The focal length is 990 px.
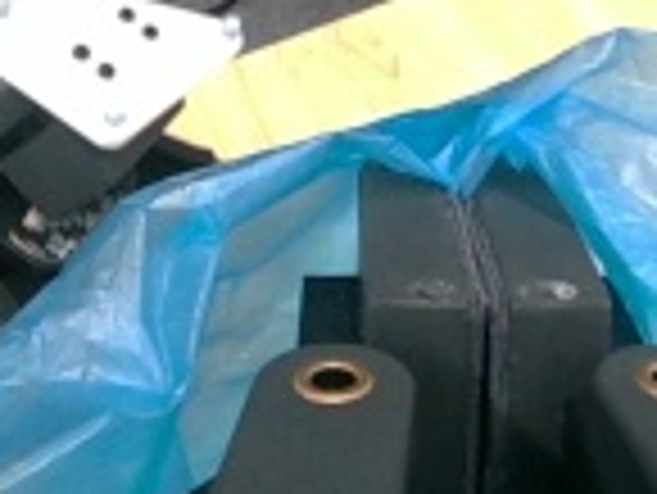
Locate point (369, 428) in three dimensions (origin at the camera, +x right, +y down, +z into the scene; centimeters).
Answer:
(0.3, 1.2, 6.6)

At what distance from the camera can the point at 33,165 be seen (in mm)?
231

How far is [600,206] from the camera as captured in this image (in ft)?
0.346

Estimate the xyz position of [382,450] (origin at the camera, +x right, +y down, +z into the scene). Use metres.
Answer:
(0.004, 0.013, 0.064)

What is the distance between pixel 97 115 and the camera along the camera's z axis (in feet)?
0.707

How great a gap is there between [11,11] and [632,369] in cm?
18.1

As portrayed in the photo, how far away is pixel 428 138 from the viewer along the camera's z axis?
0.114 metres

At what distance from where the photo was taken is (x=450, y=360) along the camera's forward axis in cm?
8.0

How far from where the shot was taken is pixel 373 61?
50.7 centimetres

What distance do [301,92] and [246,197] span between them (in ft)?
1.271

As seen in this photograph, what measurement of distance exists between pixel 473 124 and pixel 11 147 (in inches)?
5.79

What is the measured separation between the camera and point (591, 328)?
0.080m

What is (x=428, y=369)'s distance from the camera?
8.1cm

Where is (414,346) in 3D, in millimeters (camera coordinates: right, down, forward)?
(7, 8, 80)

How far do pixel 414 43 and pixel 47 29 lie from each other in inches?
12.51

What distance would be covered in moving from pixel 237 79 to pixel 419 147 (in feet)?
1.333

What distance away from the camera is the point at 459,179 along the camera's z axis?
0.106 m
